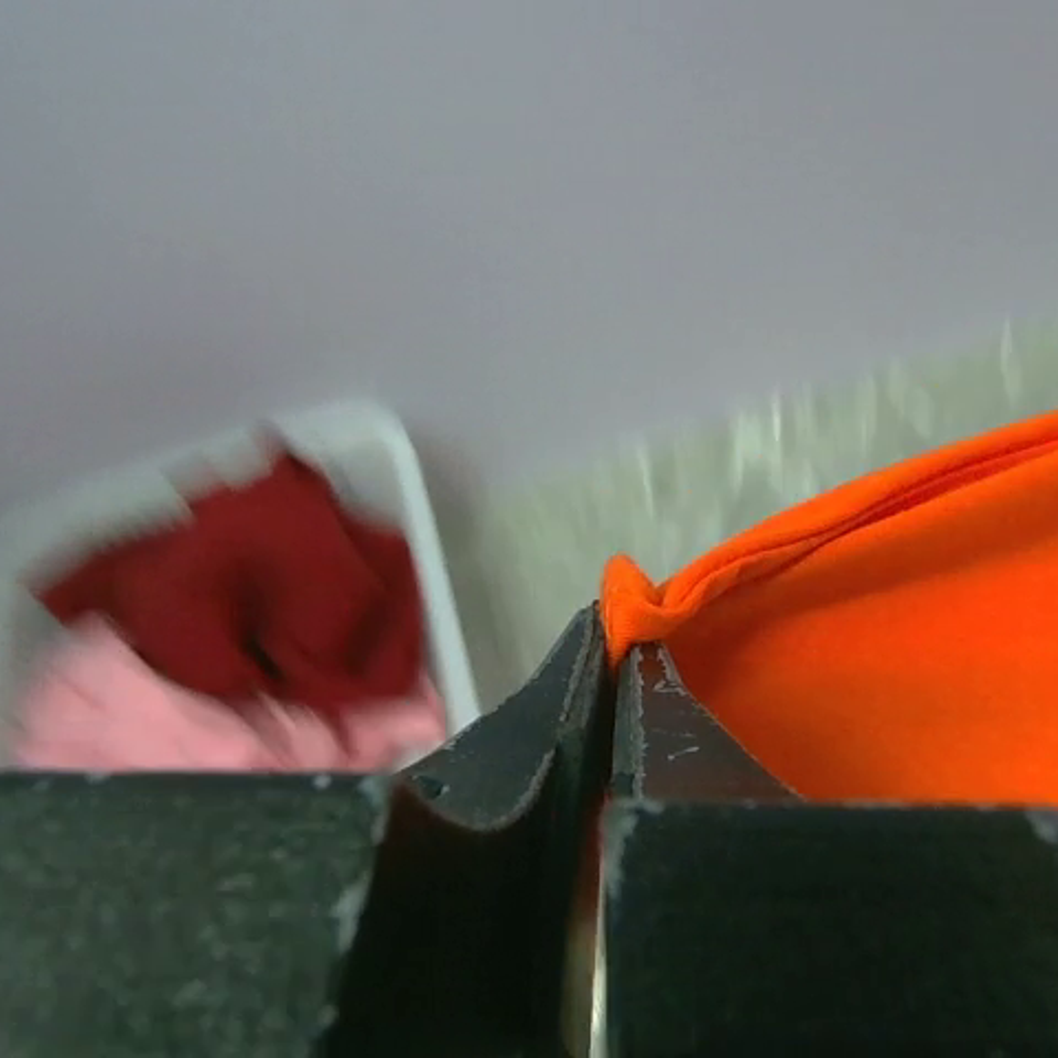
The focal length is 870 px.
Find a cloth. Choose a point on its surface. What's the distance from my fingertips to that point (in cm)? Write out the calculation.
Where the fingertips would meet: pixel (619, 637), depth ≈ 14.9 cm
Cloth: pixel (272, 596), depth ≈ 44.9 cm
Forward = object depth − fingertip depth = 44.9 − 14.9 = 30.0 cm
Right of the fingertips ≈ -19.3 cm
Down from the fingertips ≈ 1.5 cm
Straight-line distance = √(forward² + right² + down²) = √(30.0² + (-19.3)² + 1.5²) = 35.7 cm
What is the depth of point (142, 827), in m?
0.033
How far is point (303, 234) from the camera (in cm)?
41.1
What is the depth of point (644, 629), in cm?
13.0
